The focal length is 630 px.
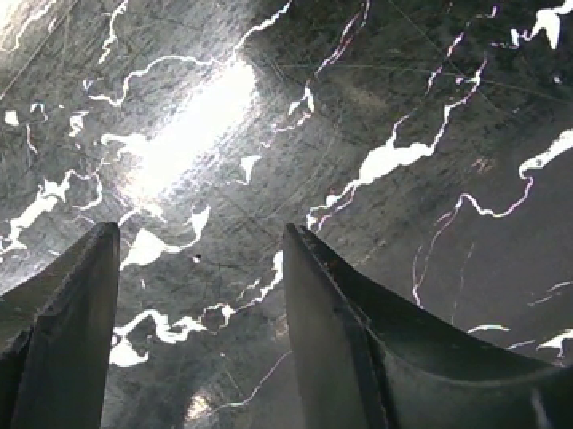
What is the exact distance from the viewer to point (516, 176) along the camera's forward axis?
238mm

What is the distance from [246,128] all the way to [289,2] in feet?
0.166

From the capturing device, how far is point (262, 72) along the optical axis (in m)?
0.230

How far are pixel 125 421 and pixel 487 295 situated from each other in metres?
0.186

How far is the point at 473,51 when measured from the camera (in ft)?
0.721

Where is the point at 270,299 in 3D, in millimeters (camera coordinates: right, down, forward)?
(-8, 36, 276)

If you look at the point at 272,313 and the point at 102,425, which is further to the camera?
the point at 102,425

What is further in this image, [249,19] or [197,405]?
[197,405]

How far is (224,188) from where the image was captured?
0.254 meters

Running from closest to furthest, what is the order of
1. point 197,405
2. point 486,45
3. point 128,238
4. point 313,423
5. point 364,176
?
point 313,423 → point 486,45 → point 364,176 → point 128,238 → point 197,405

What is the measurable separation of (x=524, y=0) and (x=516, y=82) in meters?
0.028

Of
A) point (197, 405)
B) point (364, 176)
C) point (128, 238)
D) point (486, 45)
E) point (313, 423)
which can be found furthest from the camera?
point (197, 405)

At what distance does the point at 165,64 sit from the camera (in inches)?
9.17

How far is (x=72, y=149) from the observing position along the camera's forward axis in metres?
0.254

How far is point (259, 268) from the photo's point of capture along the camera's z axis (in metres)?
0.269

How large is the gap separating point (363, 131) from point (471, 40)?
49 millimetres

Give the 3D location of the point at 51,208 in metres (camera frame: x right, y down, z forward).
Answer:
(-0.104, -0.003, 0.268)

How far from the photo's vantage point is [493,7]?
0.697ft

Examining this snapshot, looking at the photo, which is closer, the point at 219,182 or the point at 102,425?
the point at 219,182

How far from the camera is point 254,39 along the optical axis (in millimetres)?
225

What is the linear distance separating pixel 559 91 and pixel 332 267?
14.6cm

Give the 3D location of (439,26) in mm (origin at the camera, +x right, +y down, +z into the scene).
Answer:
(52, -65, 217)
